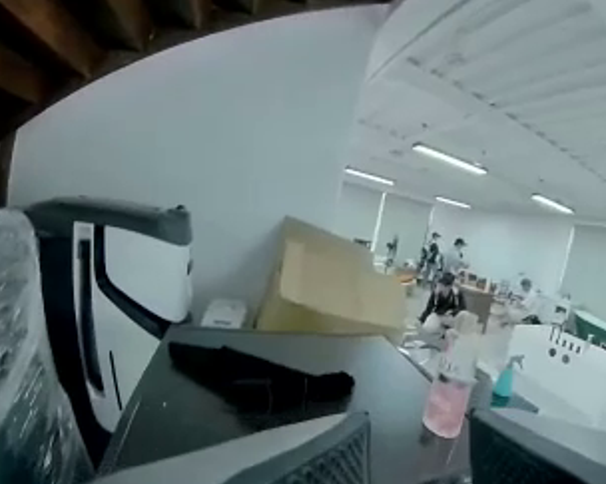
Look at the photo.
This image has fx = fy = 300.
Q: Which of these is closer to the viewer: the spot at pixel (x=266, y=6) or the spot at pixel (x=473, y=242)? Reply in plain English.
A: The nearer to the camera, of the spot at pixel (x=266, y=6) and the spot at pixel (x=473, y=242), is the spot at pixel (x=266, y=6).
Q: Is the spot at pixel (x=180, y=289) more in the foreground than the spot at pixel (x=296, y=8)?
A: yes
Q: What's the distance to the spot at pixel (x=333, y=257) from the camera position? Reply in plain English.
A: The spot at pixel (x=333, y=257) has a depth from the camera of 123 cm.
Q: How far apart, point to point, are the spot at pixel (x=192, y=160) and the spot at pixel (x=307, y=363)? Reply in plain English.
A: Measured in 3D, the distance from the spot at pixel (x=192, y=160) to the spot at pixel (x=307, y=363) is 121 cm.
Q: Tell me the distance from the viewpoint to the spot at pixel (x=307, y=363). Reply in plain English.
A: The spot at pixel (x=307, y=363) is at a depth of 64 cm.
